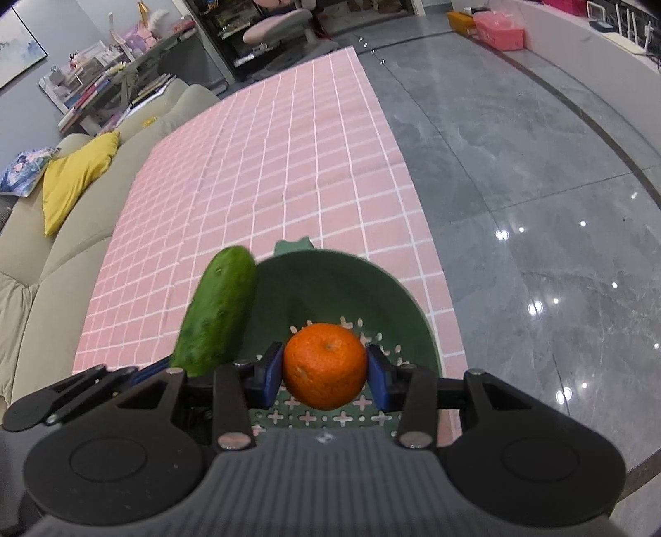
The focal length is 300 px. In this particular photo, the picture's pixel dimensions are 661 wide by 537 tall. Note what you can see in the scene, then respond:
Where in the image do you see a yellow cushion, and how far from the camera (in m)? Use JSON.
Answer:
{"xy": [74, 178], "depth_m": 0.915}

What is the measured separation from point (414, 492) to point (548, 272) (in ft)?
2.456

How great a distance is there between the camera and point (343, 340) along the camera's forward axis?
0.430ft

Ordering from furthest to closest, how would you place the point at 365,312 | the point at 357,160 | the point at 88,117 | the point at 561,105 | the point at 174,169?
the point at 88,117 > the point at 561,105 > the point at 174,169 > the point at 357,160 > the point at 365,312

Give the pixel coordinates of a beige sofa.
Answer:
(37, 268)

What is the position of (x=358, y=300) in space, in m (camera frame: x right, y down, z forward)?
(0.025, 0.017, 0.237)

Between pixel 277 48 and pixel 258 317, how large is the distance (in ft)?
8.298

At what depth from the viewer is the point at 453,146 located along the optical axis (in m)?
0.889

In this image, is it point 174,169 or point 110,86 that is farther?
point 110,86

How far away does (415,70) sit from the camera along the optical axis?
1.246 metres

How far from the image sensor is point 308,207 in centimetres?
37.0

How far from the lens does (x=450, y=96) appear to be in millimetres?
1034

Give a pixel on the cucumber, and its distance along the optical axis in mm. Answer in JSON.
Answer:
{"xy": [218, 310], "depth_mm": 161}

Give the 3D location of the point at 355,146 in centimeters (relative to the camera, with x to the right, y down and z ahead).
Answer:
(4.0, -18.2, 40.1)

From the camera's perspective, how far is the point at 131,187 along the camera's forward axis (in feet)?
2.322

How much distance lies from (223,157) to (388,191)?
1.188 ft

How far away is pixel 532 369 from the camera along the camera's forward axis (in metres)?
0.517

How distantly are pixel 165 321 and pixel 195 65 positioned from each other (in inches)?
102.24

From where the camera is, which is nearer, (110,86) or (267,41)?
(110,86)

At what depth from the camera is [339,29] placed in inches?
83.89
